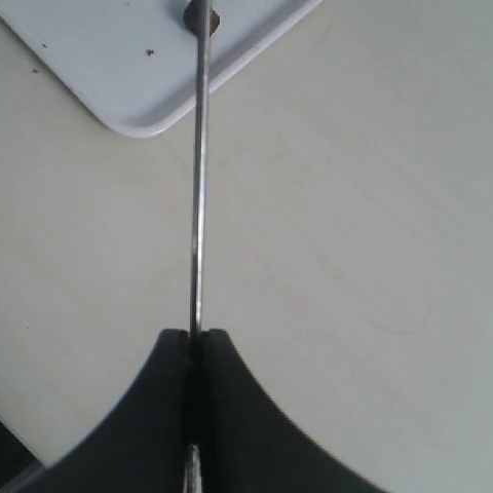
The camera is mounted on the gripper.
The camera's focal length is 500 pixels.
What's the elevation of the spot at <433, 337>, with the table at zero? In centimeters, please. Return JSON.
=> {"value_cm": 0.0}
